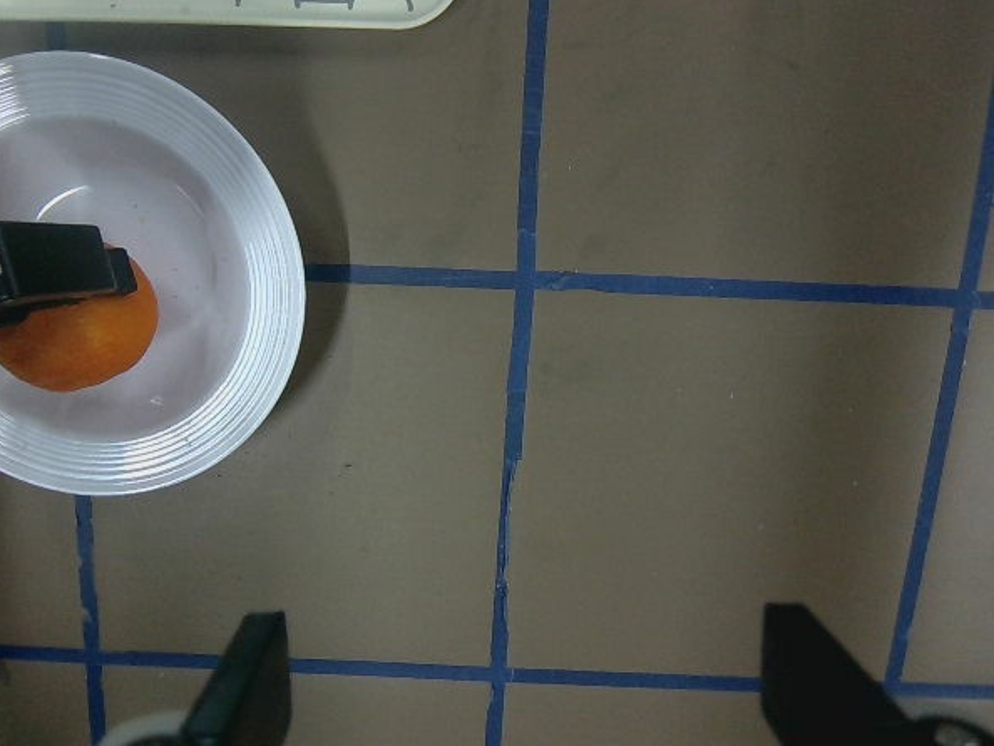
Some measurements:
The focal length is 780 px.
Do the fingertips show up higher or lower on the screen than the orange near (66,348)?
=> lower
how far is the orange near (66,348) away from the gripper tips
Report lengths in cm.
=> 27.8 centimetres
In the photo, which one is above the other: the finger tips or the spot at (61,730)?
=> the finger tips
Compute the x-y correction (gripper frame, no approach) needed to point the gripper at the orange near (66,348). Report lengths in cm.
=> 19.2 centimetres to the left, 3.4 centimetres up
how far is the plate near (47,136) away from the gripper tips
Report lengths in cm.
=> 34.5 centimetres
